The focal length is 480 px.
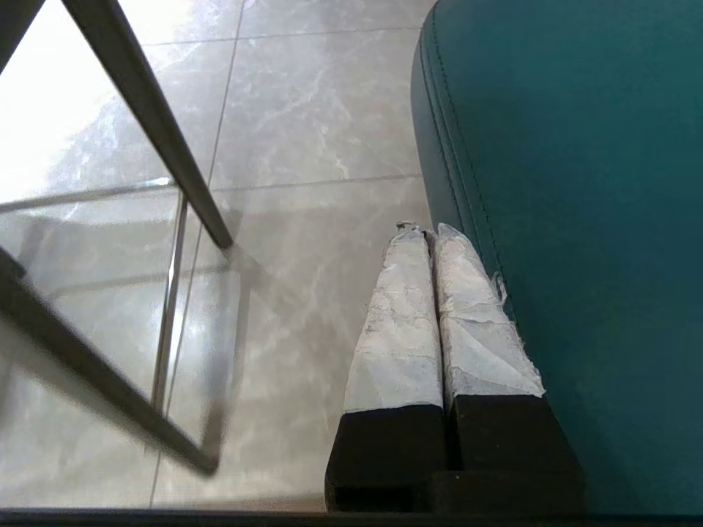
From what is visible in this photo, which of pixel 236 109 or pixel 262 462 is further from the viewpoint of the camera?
pixel 236 109

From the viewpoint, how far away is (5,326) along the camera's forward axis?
13.74 inches

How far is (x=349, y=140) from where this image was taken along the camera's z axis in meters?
1.092

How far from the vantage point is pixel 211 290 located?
884 mm

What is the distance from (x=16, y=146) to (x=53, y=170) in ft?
0.506

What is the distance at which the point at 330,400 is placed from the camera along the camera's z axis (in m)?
0.740

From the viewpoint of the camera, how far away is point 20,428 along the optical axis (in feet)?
2.499

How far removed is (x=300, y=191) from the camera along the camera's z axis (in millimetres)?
1012

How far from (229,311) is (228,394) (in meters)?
0.155

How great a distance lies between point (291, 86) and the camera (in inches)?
48.67

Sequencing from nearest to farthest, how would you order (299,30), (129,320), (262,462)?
(262,462)
(129,320)
(299,30)

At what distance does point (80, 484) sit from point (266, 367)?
30.5 cm

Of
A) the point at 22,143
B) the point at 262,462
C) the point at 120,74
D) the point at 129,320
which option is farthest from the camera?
the point at 22,143

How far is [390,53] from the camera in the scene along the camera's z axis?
1.291 m

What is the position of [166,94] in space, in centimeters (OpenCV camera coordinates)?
(-47.5, -43.7, 125.8)

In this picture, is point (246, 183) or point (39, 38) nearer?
point (246, 183)

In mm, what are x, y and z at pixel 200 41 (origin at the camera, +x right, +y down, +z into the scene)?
(-433, -640, 1398)

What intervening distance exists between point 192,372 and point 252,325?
12.1 cm

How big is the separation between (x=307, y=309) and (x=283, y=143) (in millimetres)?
452

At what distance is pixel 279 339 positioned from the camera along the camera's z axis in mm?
814

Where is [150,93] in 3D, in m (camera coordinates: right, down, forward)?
(-0.265, -0.225, 0.646)

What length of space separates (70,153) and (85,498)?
2.620 feet

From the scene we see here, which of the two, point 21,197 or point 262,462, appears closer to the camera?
point 262,462
